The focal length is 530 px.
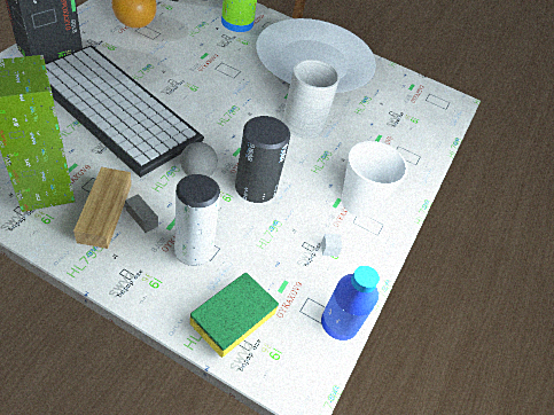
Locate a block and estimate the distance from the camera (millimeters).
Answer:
[103,208], 714 millimeters

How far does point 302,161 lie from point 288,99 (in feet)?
0.348

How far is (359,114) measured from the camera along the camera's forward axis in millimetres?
978

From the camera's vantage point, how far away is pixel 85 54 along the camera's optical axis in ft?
3.058

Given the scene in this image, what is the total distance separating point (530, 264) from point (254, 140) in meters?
1.635

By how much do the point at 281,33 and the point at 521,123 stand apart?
1.849 m

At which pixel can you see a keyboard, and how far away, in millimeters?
(118, 110), 856 millimeters

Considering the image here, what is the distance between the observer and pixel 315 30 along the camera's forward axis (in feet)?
3.636

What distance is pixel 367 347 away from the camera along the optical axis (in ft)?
5.428

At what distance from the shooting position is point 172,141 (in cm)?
83.2

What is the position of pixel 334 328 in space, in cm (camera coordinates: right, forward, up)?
(7.2, 66.3, -15.3)

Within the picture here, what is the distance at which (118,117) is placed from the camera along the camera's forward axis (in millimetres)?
847

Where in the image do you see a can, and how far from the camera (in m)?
(262, 158), 0.725 m

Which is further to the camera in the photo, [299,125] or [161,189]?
[299,125]

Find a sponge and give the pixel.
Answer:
(233, 314)

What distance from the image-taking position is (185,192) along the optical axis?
619 millimetres

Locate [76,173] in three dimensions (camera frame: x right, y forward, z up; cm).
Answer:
(-30.1, 78.0, 5.1)

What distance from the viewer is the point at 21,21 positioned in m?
0.851

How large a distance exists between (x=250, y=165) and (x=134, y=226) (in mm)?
185
